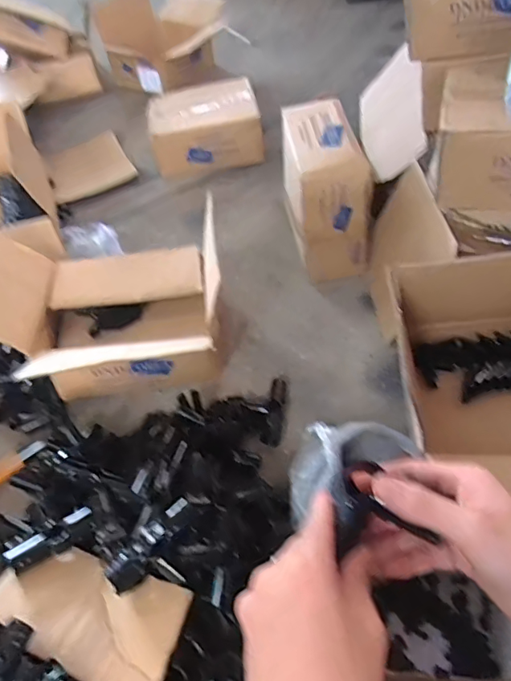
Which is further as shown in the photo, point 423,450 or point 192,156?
point 192,156

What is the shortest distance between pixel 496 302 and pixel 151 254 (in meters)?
0.698

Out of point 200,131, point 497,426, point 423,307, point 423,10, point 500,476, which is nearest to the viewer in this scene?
point 500,476

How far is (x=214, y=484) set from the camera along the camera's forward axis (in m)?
0.715

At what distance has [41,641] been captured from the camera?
2.027ft

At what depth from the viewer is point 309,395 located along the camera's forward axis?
0.989 meters

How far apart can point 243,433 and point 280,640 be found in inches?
25.34

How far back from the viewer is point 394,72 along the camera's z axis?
128.6 cm

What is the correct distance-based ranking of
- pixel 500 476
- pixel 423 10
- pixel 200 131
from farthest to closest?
1. pixel 200 131
2. pixel 423 10
3. pixel 500 476

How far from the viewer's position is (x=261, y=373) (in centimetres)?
103.8

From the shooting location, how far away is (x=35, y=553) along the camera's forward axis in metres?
0.695

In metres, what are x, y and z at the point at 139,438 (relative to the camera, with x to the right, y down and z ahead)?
(-0.206, 0.174, 0.888)

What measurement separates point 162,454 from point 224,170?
1.038m

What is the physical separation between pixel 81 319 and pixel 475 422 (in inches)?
30.32

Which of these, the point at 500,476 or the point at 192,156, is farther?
the point at 192,156

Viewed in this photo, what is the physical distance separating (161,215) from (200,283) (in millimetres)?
555

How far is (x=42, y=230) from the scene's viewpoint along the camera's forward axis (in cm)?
117.2

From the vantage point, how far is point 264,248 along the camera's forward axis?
1319mm

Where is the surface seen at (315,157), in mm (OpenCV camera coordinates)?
(124, -378, 1034)

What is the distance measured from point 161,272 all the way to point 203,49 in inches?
52.52

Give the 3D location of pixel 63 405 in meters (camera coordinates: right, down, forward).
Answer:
(-0.389, 0.133, 1.015)

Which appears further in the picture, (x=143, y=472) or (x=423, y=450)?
(x=143, y=472)

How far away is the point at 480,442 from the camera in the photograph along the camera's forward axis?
75.5 centimetres
